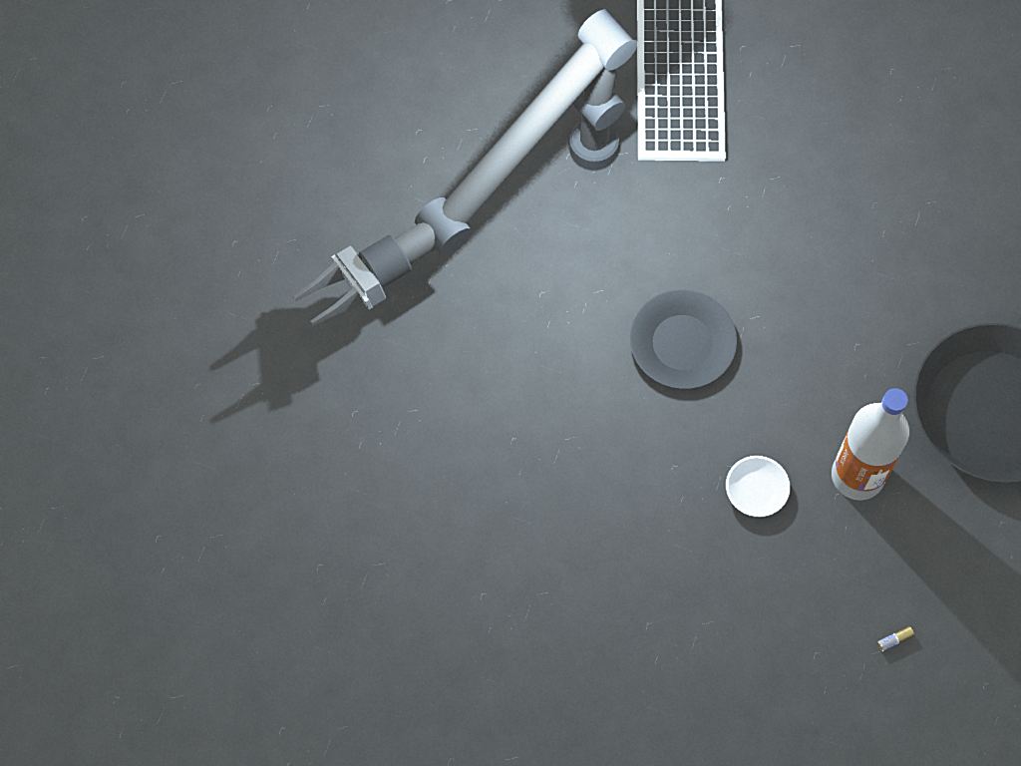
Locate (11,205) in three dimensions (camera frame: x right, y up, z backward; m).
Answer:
(-0.748, 0.265, -2.908)

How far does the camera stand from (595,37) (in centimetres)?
263.3

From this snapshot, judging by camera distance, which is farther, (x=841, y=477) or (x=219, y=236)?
(x=219, y=236)

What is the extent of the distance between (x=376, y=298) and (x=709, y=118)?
0.611 m

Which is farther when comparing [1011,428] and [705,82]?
[705,82]

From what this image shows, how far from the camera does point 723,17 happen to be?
301.4cm

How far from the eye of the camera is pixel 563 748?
2606 mm

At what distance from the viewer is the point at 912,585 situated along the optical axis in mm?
2683

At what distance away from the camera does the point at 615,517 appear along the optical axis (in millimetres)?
2723

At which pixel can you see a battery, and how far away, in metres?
(895, 638), 2.642 metres

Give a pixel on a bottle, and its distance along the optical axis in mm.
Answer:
[871,447], 2547 mm

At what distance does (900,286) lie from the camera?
2846 mm

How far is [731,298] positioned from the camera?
111.88 inches

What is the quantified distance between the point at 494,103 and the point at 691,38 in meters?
0.321

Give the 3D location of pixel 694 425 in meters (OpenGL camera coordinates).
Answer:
(0.263, -0.061, -2.771)

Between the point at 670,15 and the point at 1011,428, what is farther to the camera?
the point at 670,15

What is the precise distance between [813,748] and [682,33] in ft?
3.630

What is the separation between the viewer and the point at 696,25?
9.808ft

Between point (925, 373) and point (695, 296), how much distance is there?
347 mm
